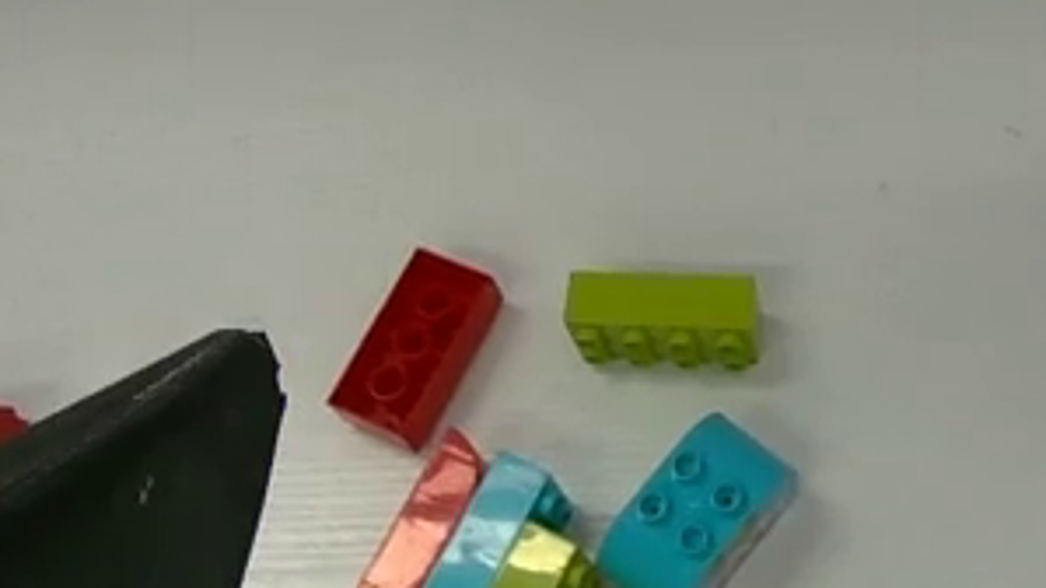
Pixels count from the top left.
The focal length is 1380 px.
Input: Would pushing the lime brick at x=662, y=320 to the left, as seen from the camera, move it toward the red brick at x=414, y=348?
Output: yes
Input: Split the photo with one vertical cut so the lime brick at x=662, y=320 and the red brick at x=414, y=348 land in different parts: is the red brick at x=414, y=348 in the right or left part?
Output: left
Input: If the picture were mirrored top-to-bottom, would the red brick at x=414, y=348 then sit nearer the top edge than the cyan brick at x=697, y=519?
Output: no
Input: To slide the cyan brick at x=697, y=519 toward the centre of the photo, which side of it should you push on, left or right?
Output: right
